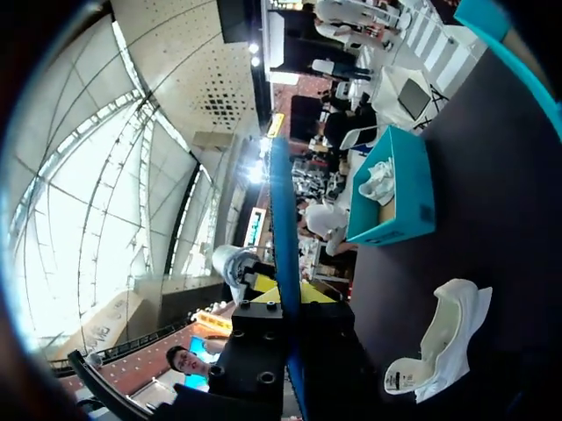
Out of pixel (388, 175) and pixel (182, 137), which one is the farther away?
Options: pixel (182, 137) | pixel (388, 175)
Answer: pixel (182, 137)
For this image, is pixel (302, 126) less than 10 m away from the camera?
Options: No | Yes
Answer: Yes
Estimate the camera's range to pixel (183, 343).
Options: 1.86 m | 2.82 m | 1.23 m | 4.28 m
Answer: 2.82 m
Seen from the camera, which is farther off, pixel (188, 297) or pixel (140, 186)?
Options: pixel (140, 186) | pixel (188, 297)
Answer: pixel (188, 297)
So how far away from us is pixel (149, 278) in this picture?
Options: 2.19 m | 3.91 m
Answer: 3.91 m
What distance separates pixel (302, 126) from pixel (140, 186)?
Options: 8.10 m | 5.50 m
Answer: 5.50 m
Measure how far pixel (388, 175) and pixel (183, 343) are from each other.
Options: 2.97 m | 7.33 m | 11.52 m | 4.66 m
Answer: 4.66 m
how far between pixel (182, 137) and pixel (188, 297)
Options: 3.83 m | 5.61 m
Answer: 5.61 m
